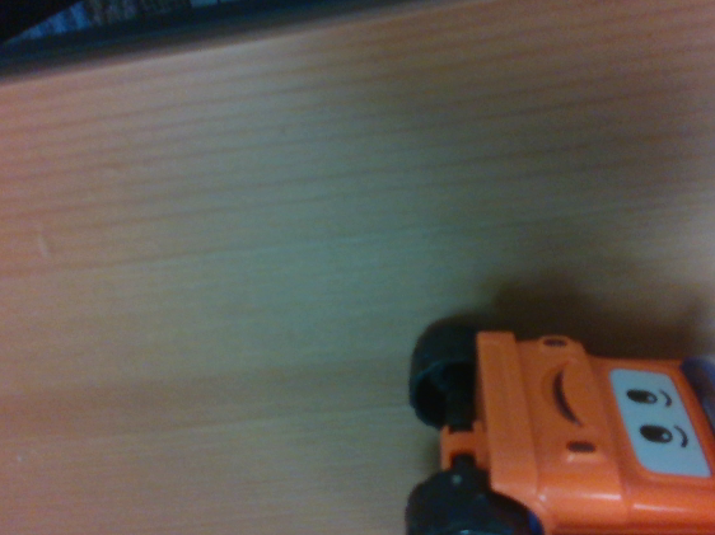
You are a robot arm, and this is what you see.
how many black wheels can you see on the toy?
Two black wheels are visible.
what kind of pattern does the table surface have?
It has a wood grain pattern of roughly parallel streaks.
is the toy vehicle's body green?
No, it's orange.
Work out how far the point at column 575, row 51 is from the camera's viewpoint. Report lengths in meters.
0.124 m.
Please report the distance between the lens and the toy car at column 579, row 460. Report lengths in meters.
0.112 m.
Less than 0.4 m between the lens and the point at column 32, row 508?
Yes.
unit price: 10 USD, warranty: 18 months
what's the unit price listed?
The unit price is 10 USD.
